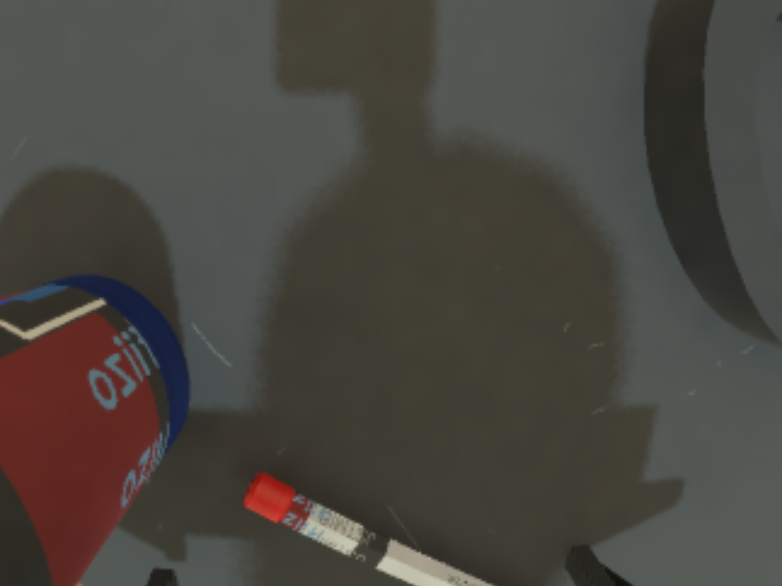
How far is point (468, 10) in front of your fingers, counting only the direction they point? 0.5 cm.
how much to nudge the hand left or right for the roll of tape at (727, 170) 6.4 cm right.
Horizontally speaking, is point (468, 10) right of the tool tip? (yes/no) Yes.
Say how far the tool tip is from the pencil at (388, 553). 1.0 cm.
